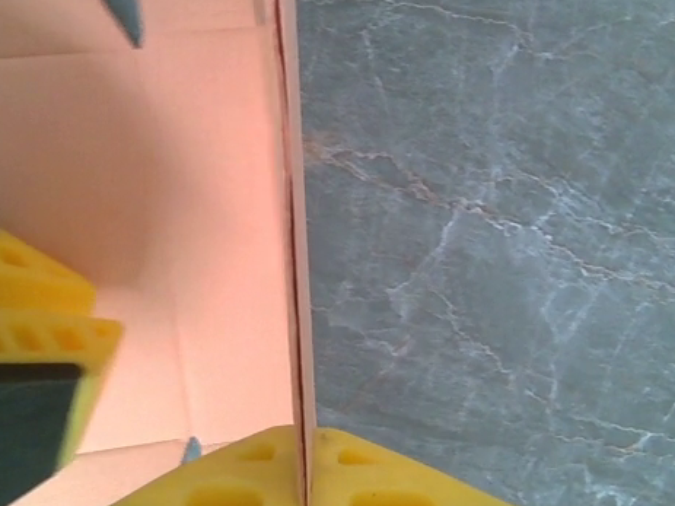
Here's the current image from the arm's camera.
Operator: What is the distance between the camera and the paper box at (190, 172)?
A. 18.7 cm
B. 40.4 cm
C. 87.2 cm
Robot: A.
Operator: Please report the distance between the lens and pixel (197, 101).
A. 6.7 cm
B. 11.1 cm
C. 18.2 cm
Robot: C.
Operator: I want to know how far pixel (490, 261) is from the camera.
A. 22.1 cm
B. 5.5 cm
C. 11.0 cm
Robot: A.
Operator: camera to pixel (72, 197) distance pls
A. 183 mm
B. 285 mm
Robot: A.
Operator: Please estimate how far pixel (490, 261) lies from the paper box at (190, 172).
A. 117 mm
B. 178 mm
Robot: A.
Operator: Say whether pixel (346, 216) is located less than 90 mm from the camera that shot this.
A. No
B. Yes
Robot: A.
